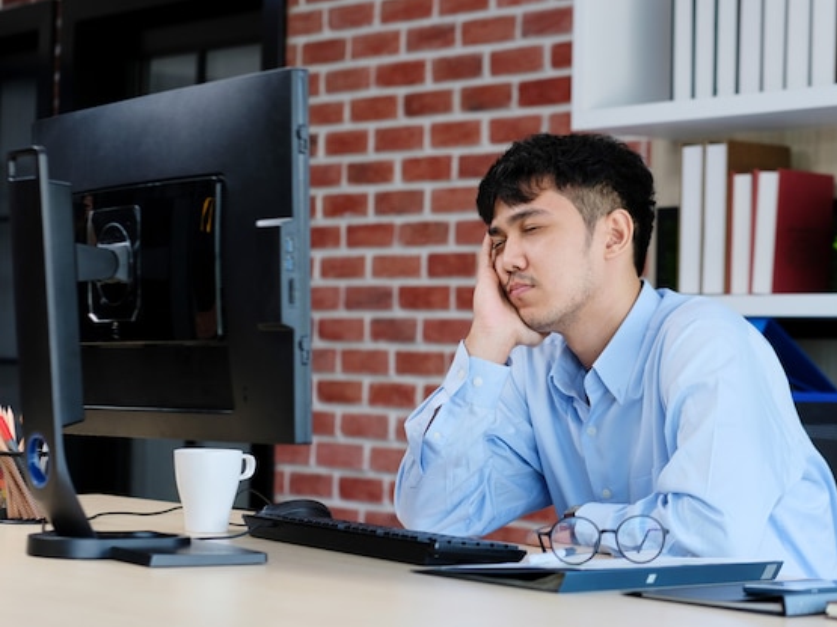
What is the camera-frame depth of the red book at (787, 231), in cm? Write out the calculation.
Edge pixels: (795, 170), (790, 293)
True span parallel to the image plane ≈ 21.0 cm
Span in the image = √((795 − 790)² + (293 − 170)²) = 123 px
Focal length ≈ 1520 px
Distance = focal length × true span ÷ span in the image = 1520 × 21.0 ÷ 123 = 259.5 cm
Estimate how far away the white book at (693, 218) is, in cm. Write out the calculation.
Edge pixels: (693, 144), (689, 293)
True span parallel to the image plane ≈ 26.3 cm
Span in the image = √((693 − 689)² + (293 − 144)²) = 149 px
Distance = focal length × true span ÷ span in the image = 1520 × 26.3 ÷ 149 = 268.3 cm
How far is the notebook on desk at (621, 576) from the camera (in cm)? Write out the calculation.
Edge pixels: (431, 574), (782, 562)
True span parallel to the image plane ≈ 31.6 cm
Span in the image = √((782 − 431)² + (574 − 562)²) = 351 px
Distance = focal length × true span ÷ span in the image = 1520 × 31.6 ÷ 351 = 136.8 cm
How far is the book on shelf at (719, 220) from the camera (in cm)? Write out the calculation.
Edge pixels: (732, 140), (724, 293)
True span parallel to the image plane ≈ 26.6 cm
Span in the image = √((732 − 724)² + (293 − 140)²) = 153 px
Distance = focal length × true span ÷ span in the image = 1520 × 26.6 ÷ 153 = 264.3 cm
